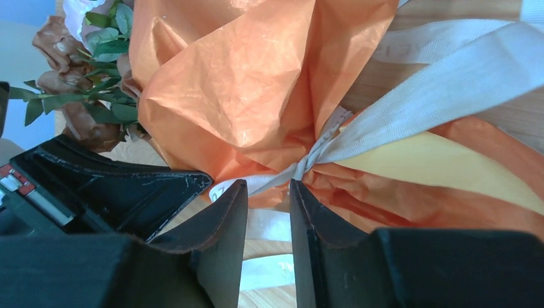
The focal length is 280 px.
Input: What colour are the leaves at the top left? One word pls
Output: Green
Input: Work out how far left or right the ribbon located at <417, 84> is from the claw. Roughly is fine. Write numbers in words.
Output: right by seven centimetres
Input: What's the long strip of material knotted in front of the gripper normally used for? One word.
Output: Tying
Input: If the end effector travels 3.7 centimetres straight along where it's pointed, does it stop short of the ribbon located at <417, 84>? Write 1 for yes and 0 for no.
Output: 0
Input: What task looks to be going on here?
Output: A strip of ribbon-like material is being tied around a bunched-up orange sheet.
